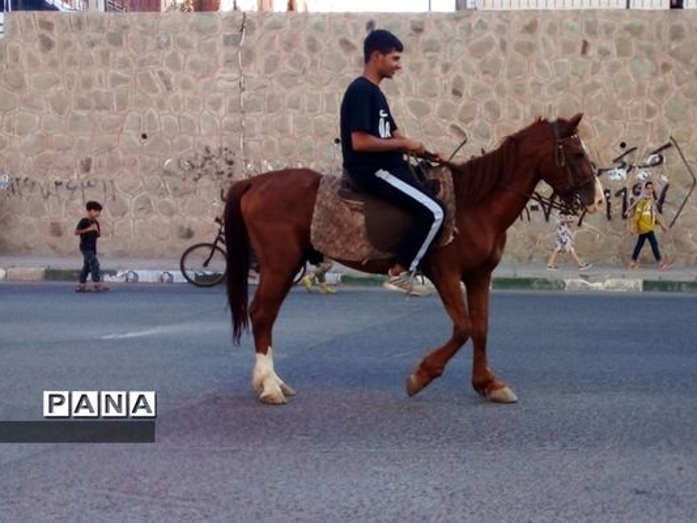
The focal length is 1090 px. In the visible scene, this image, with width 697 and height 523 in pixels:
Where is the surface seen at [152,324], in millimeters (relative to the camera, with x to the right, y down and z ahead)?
(-2083, 674, 11585)

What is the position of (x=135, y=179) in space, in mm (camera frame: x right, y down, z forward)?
(-4148, -1591, 21231)

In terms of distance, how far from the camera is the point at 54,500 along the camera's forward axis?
511 centimetres

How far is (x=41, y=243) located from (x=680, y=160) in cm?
1238

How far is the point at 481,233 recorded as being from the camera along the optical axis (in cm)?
707

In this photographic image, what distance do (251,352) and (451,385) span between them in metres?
2.28

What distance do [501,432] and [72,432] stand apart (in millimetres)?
2498

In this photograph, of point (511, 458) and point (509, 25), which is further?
point (509, 25)

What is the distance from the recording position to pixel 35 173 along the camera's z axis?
21415mm

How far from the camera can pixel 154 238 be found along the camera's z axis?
21.2m

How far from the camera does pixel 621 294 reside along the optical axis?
16.5m

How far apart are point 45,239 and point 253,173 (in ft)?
14.1

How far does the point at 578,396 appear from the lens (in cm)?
739

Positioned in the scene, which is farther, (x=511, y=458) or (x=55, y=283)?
(x=55, y=283)

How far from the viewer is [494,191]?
716cm

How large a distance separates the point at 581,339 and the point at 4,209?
14329 mm

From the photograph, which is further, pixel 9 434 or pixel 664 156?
pixel 664 156

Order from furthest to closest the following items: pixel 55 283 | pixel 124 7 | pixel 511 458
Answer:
pixel 124 7 → pixel 55 283 → pixel 511 458

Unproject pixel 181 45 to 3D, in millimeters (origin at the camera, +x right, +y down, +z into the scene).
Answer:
(-3243, -4194, 21125)

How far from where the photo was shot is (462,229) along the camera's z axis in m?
7.05

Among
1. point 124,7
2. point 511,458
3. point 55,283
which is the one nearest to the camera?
point 511,458

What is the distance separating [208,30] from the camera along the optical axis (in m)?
21.1

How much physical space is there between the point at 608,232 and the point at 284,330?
10894 millimetres
